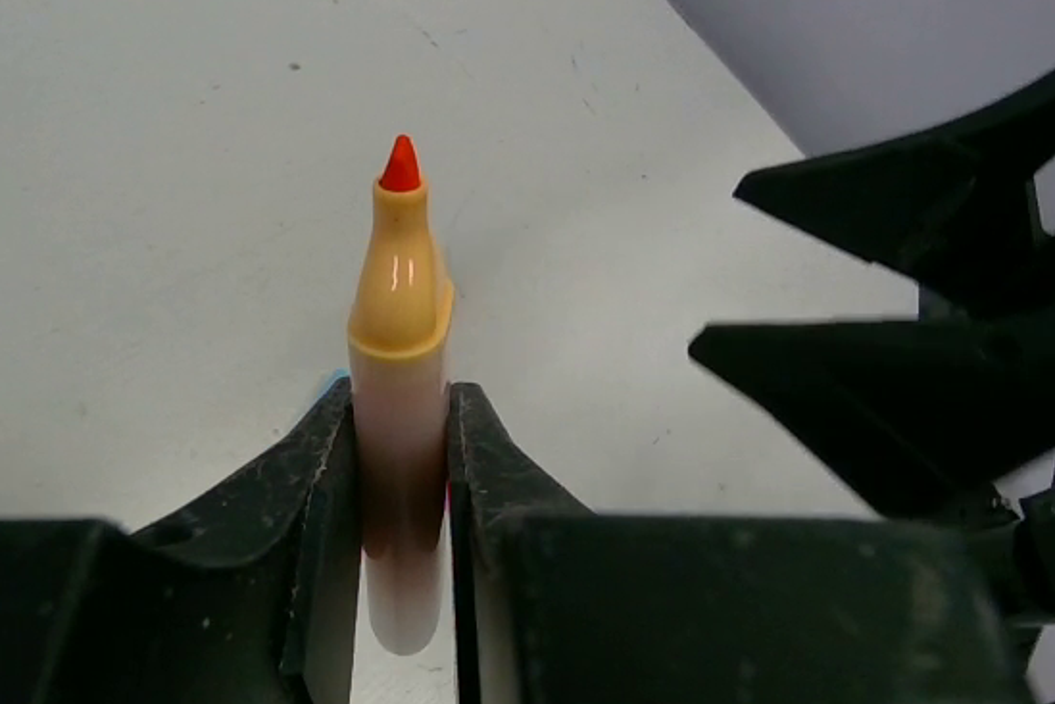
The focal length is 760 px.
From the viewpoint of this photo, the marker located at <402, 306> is 10 cm away.
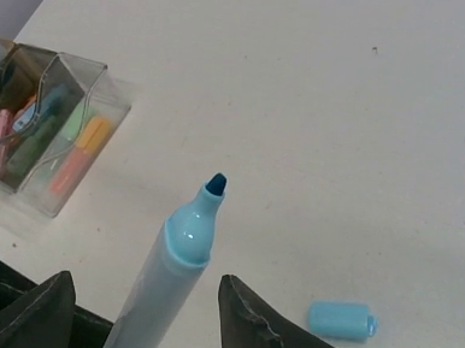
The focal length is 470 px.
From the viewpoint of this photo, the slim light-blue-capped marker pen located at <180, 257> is 14 cm away.
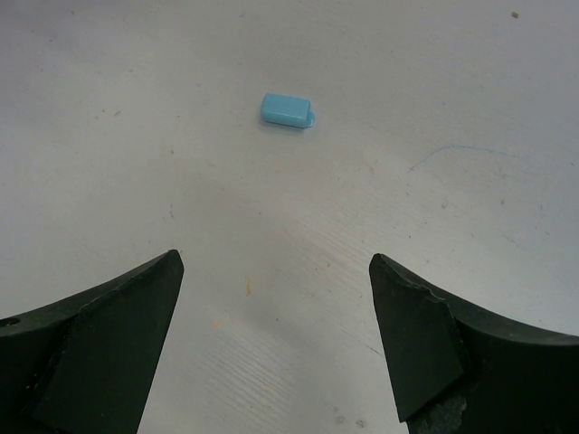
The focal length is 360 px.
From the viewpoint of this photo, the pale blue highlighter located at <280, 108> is 29 cm away.
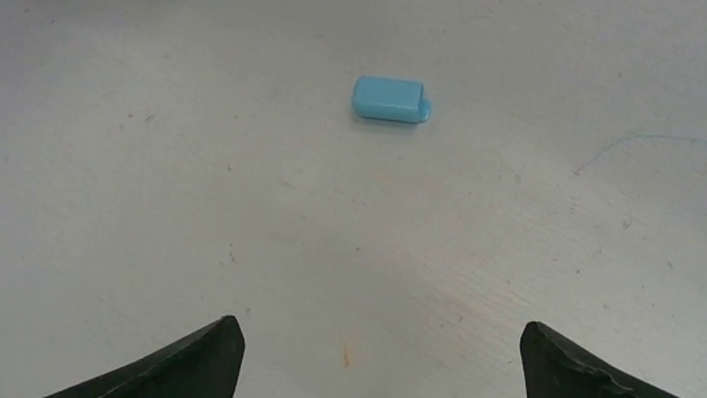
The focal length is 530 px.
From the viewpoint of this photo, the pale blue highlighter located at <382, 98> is 30 cm away.
